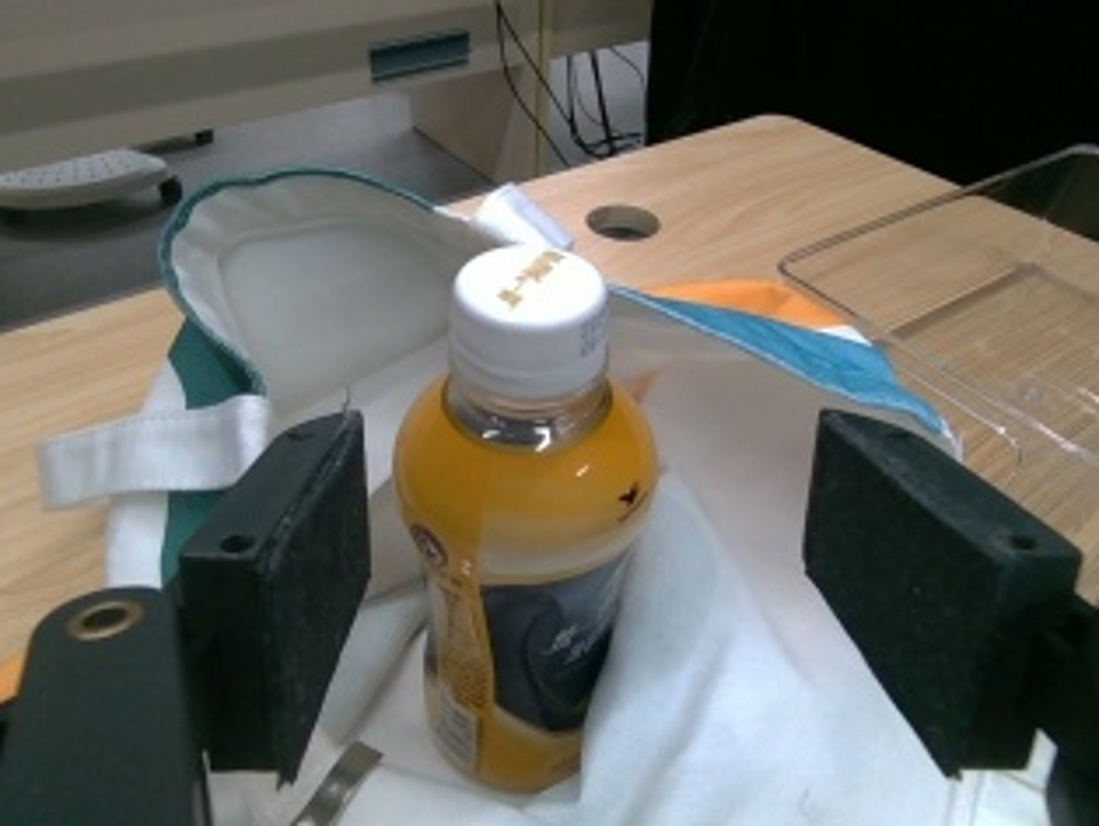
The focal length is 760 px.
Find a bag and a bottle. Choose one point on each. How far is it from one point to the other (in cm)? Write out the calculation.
Bag: pixel (750, 743), depth ≈ 20.8 cm
Bottle: pixel (523, 456), depth ≈ 15.0 cm
Offset across the image ≈ 10.3 cm
Depth offset = 20.8 − 15.0 = 5.8 cm
Total distance = √(offset across the image² + depth offset²) = √(10.3² + 5.8²) = 11.8 cm
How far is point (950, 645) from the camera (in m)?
0.074
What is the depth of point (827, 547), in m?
0.096
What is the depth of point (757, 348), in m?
0.191
